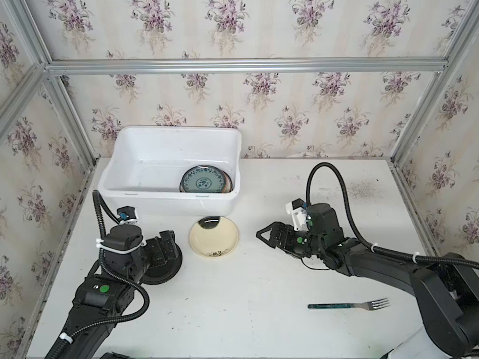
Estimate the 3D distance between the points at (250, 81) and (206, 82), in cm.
14.8
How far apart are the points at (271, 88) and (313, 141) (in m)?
0.284
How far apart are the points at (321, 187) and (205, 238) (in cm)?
46.5
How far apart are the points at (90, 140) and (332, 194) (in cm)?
90.8
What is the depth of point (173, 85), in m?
1.089
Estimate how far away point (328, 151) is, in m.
1.279
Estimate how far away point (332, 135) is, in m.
1.232
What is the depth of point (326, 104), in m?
1.138
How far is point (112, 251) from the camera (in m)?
0.575
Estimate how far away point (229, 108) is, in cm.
114.8
